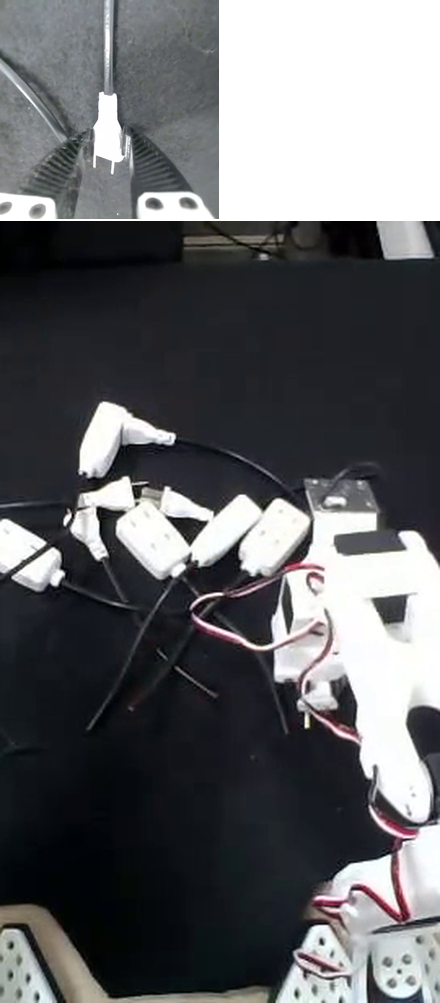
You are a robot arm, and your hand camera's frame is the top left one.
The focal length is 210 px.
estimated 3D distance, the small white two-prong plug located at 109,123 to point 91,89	21 mm
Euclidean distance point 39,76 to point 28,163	67 mm
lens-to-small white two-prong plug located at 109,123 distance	116 mm
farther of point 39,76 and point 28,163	point 28,163
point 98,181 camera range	151 mm
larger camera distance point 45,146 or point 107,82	point 45,146
